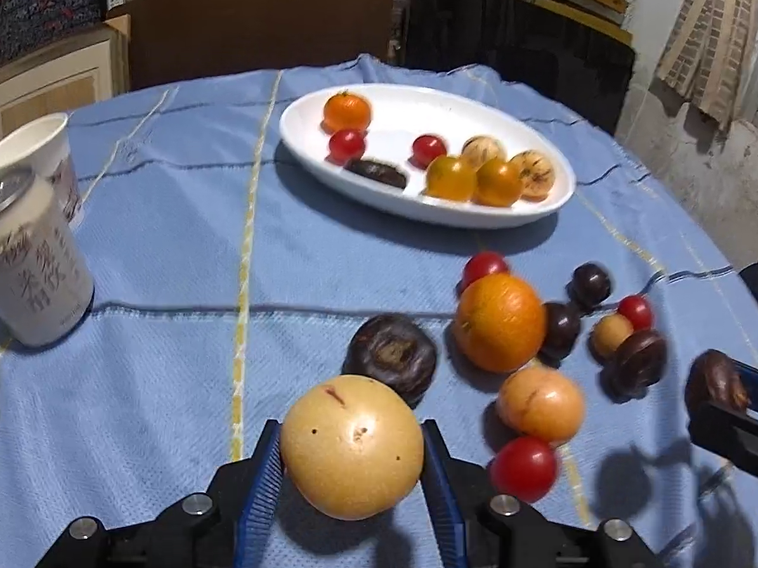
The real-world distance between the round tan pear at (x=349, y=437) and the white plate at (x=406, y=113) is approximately 0.378 metres.
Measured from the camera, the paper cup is 0.168 metres away.
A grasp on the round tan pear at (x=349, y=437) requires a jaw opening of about 0.038 metres.
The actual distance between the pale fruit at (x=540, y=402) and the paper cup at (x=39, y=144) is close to 0.315 metres.
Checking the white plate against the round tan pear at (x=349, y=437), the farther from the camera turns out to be the white plate.
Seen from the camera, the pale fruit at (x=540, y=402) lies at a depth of 0.143 metres.
